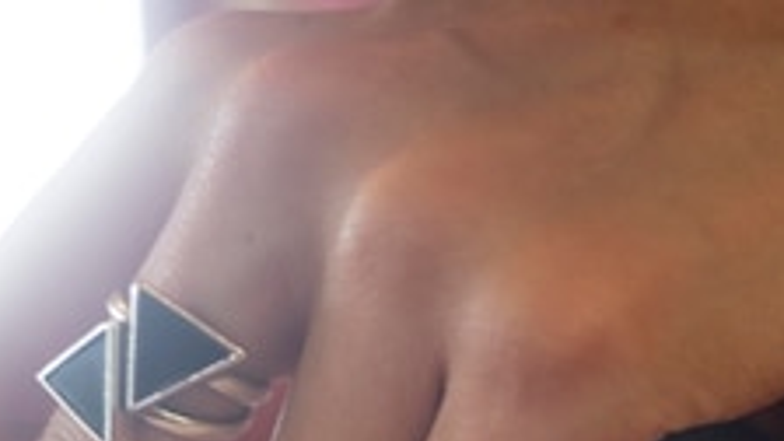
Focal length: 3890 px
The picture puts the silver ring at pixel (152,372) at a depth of 44 centimetres.
